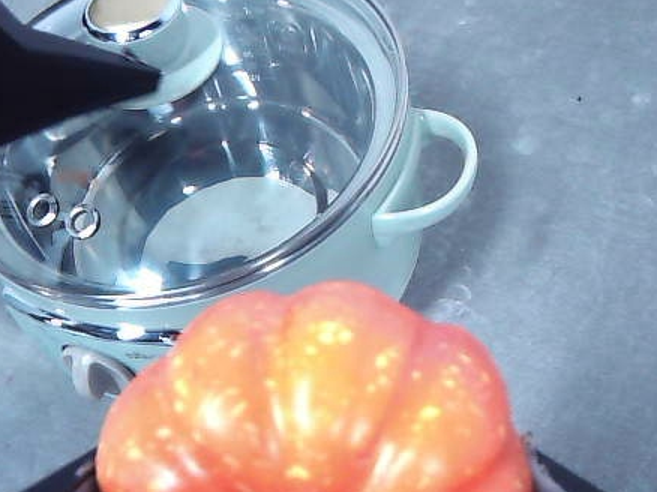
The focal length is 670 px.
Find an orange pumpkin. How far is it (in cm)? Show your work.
Position in the image: (297, 404)
Edges: (101, 487), (531, 487)
Span in pixels = 531 − 101 = 430 px
Actual span ≈ 6.5 cm
Depth = focal length × actual span ÷ span in pixels = 670 × 6.5 ÷ 430 = 10.1 cm
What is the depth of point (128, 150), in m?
0.457
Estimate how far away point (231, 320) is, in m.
0.108
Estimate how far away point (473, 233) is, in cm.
45.1
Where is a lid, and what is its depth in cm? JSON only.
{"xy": [171, 201], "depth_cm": 48.1}
